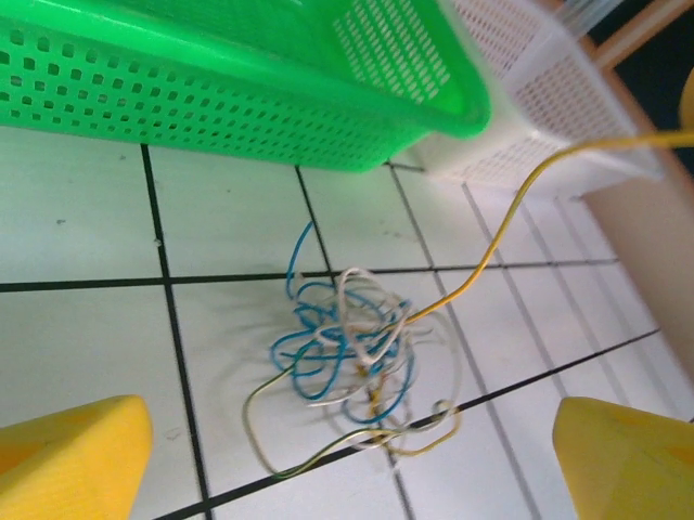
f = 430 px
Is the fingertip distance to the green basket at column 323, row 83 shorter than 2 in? No
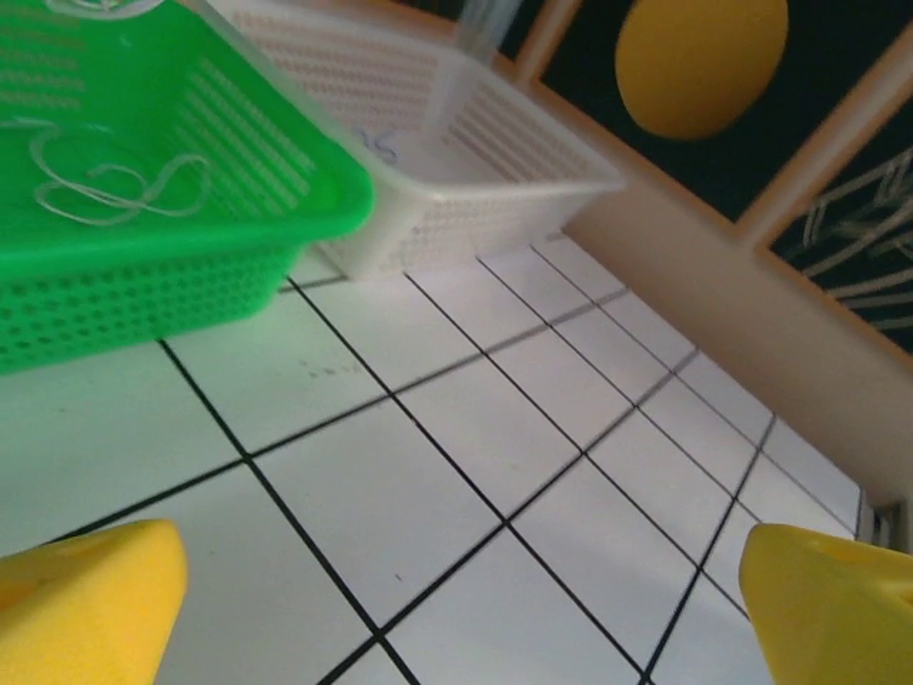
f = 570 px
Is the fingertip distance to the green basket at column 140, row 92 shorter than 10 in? No
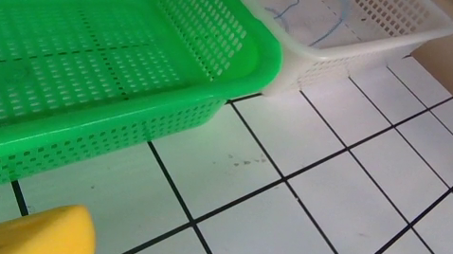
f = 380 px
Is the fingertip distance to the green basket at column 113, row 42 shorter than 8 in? No
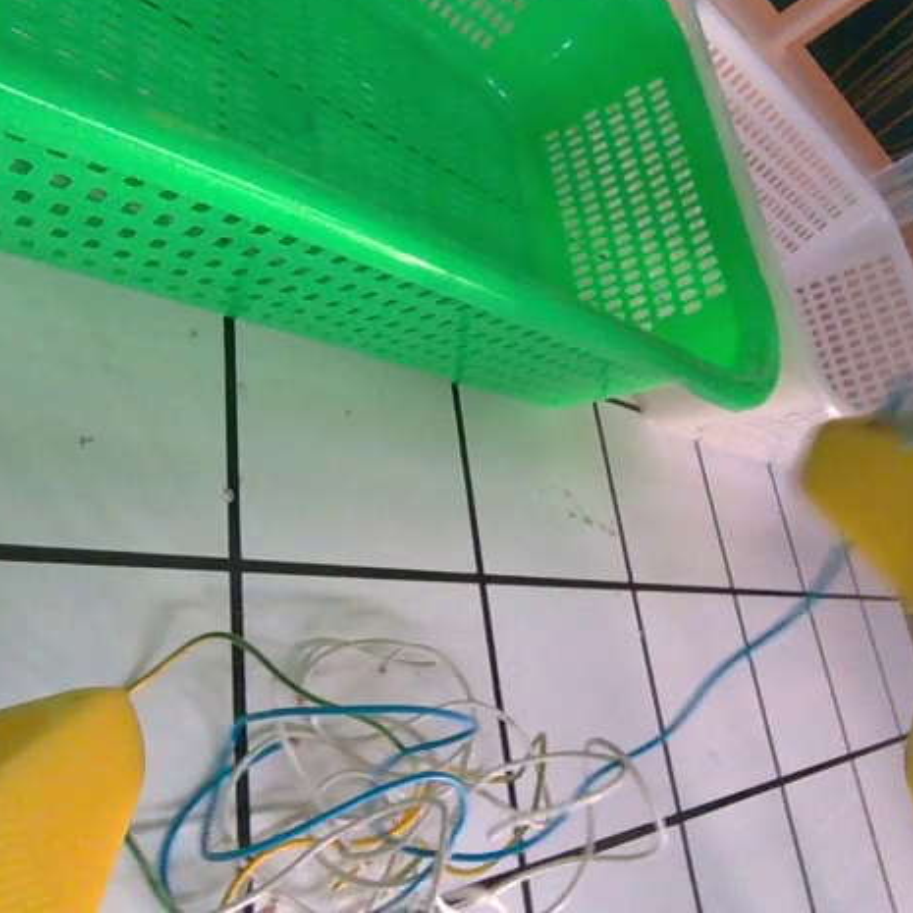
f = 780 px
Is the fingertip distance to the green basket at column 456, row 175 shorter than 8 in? No
